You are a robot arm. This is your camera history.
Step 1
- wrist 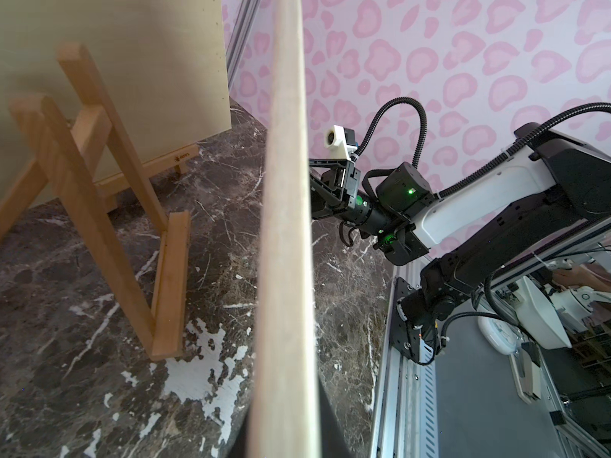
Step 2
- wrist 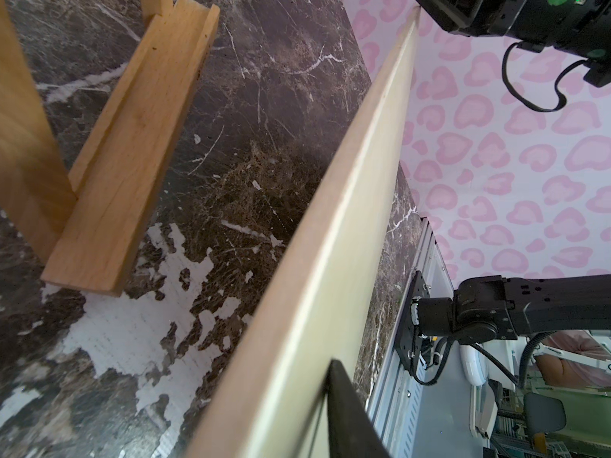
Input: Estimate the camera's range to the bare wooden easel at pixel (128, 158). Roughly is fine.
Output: Roughly 121 millimeters.
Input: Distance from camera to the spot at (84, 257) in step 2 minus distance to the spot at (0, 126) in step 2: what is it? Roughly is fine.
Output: The spot at (84, 257) in step 2 sits 44 millimeters further back.
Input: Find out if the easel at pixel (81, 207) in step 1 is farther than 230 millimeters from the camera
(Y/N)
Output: N
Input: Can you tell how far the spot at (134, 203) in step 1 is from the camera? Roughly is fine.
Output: About 400 millimeters.
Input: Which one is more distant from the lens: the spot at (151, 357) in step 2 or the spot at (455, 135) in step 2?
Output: The spot at (455, 135) in step 2 sits farther back.
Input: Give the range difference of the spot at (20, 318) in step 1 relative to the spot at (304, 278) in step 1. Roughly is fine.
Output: About 181 millimeters further away.
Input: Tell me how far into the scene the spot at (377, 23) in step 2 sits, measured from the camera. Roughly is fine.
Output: It's roughly 588 millimeters from the lens.
